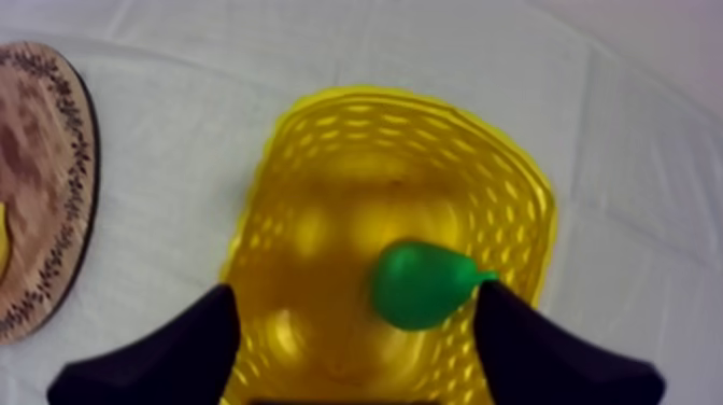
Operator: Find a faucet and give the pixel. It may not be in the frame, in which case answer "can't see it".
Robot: can't see it
